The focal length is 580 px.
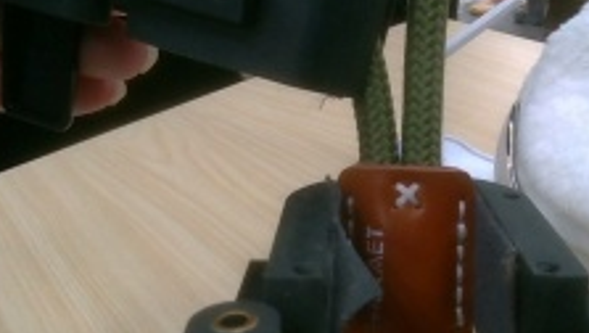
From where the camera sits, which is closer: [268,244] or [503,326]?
[503,326]

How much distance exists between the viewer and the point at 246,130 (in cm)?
43.4

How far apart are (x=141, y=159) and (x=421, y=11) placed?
35.6 centimetres

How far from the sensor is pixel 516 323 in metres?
0.071

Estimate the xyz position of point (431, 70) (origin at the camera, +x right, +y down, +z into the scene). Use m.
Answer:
(0.020, -0.014, 0.081)

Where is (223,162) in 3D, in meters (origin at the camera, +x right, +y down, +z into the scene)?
(-0.048, -0.002, 0.399)

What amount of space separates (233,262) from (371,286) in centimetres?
23.5

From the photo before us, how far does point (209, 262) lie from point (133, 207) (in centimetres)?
8.1

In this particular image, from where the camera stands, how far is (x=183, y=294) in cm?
29.3

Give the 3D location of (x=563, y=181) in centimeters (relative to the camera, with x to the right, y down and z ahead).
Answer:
(9.4, 0.5, 19.1)

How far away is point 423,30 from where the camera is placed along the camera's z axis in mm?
81

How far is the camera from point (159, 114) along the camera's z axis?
1.557 ft

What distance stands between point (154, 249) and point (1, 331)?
82 millimetres

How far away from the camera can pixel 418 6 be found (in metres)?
0.081

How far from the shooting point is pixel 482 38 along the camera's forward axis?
0.539 meters

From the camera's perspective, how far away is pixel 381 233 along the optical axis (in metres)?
0.082

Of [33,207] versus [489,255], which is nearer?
[489,255]

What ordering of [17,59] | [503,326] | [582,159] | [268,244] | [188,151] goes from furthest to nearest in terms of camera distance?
[188,151], [268,244], [582,159], [17,59], [503,326]

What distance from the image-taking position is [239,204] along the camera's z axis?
35.4 cm

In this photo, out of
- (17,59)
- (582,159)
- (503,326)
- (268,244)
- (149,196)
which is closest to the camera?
(503,326)

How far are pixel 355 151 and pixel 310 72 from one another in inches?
11.87

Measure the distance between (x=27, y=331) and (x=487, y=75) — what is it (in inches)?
14.80

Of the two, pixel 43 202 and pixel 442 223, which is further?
pixel 43 202
